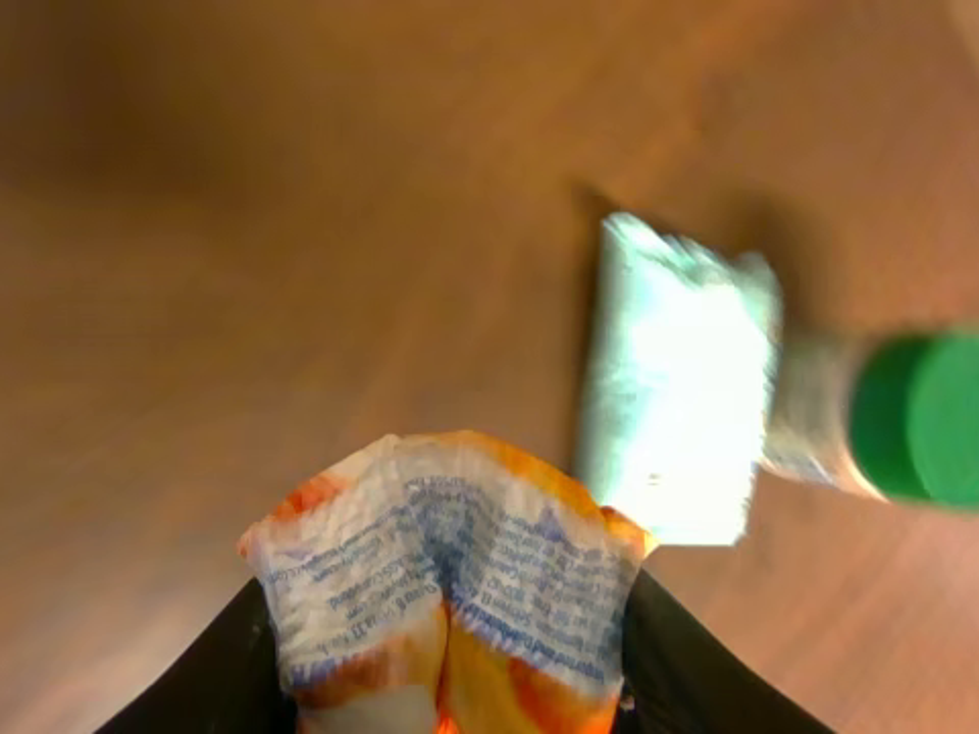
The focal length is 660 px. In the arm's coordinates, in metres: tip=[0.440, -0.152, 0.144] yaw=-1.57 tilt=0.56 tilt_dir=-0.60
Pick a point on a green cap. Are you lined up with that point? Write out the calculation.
Green cap: pixel (941, 408)
Where the gripper would land: (295, 471)
Gap right in the image ≈ 0.211 m
Gap up in the image ≈ 0.024 m
Image right, in the arm's axes = (cos(yaw), sin(yaw)) = (cos(-1.57), sin(-1.57)) = (0.001, -1.000)
Image up, in the arm's axes = (-sin(yaw), cos(yaw)) = (1.000, 0.001)
Move = gap right · image right + gap up · image up = 0.211 · (0.001, -1.000) + 0.024 · (1.000, 0.001) = (0.024, -0.211) m
Goal = tip + move = (0.440, -0.152) + (0.024, -0.211) = (0.464, -0.363) m
Length of the move = √(0.024² + (-0.211)²) = 0.212 m
Lined up (within 0.02 m)? 0.212 ≥ 0.02, so no
